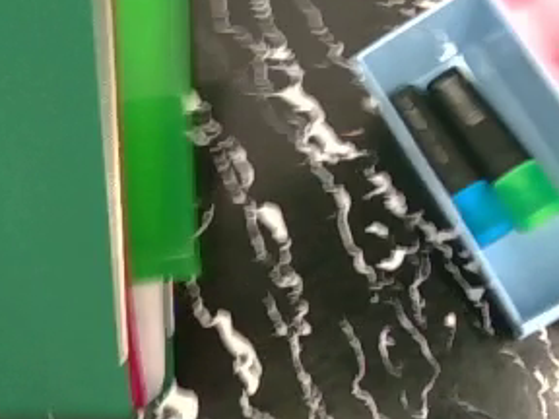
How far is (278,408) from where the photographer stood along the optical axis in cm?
44.6

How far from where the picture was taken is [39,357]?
396 millimetres

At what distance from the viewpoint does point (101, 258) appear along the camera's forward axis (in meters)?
0.392

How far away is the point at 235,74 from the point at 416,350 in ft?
0.690

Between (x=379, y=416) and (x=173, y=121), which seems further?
(x=173, y=121)

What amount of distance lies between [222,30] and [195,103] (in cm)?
5.2

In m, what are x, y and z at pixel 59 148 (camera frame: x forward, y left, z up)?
(0.398, 0.117, 0.032)

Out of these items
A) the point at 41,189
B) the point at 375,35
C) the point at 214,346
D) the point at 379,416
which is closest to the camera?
the point at 41,189

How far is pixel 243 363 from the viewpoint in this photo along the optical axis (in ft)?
1.498

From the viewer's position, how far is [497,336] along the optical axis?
0.433 m

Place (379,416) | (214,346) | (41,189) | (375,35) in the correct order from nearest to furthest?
(41,189)
(379,416)
(214,346)
(375,35)

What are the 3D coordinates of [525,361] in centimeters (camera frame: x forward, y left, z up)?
(42.7, -13.7, -8.6)

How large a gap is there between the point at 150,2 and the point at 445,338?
0.293 metres

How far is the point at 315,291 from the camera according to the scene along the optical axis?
1.507ft

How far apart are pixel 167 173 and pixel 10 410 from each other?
17.7 centimetres

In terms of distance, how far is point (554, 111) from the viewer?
15.69 inches

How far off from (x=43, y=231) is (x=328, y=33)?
0.729 feet

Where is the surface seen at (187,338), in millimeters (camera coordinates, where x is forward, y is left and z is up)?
(467, 58, -81)

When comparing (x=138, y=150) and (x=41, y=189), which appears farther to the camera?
(x=138, y=150)

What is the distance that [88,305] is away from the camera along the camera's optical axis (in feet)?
1.287

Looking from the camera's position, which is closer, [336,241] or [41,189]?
[41,189]

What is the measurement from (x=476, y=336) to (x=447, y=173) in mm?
94

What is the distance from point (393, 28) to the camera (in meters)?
0.491
